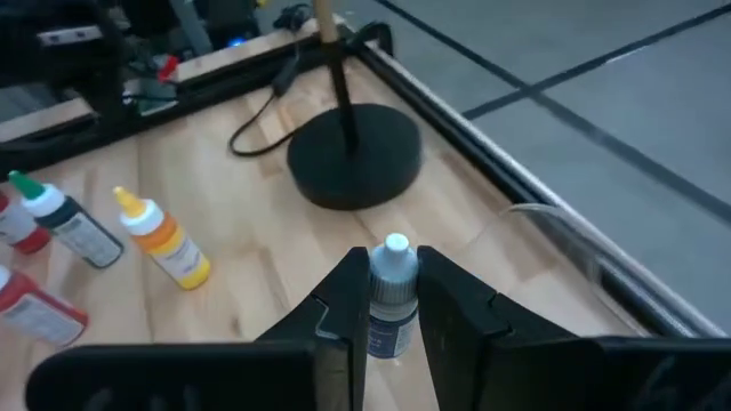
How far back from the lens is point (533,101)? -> The range from the camera to point (533,101) is 182.2 cm.
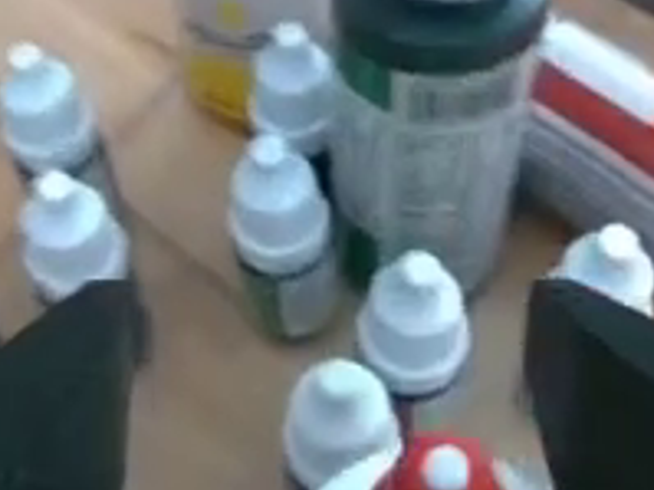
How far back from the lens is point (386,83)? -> The range from the camera to point (386,83) is 16.6 cm.
